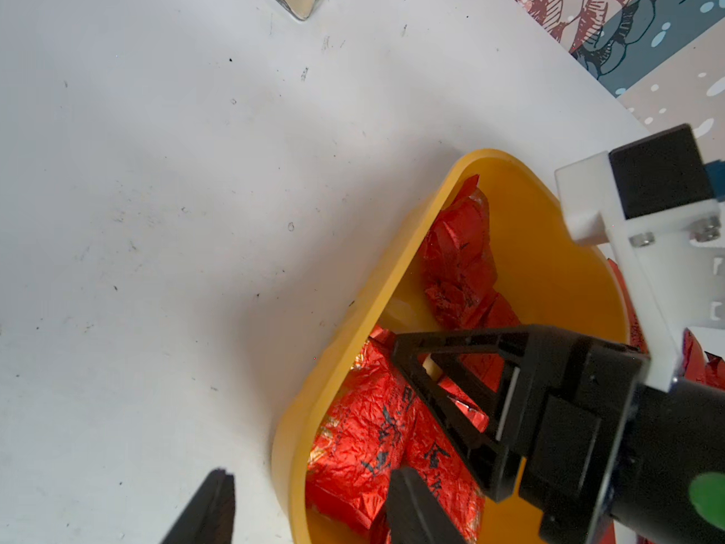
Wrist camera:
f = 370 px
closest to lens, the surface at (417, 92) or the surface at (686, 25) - The surface at (417, 92).
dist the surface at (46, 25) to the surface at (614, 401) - 305 mm.
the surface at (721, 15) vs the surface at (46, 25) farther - The surface at (721, 15).
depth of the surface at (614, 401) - 131 mm.
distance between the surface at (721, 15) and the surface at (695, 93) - 86 mm.
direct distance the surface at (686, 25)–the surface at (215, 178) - 542 mm.
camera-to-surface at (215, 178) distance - 213 mm.
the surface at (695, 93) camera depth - 513 mm.
